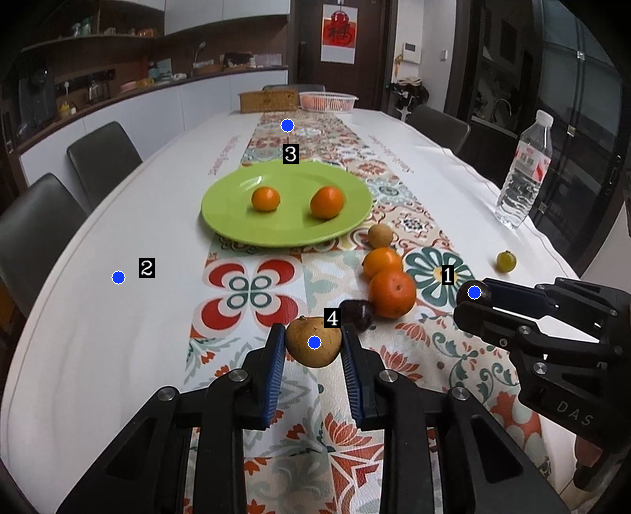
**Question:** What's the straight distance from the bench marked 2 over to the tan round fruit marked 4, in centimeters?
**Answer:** Around 25.1 centimetres.

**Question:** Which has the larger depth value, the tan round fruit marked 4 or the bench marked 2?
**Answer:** The bench.

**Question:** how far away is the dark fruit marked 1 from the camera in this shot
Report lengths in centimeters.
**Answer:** Around 12.9 centimetres.

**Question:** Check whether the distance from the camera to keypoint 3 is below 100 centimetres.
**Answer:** Yes.

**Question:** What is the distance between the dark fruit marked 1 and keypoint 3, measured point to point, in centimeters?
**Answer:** Around 74.3 centimetres.

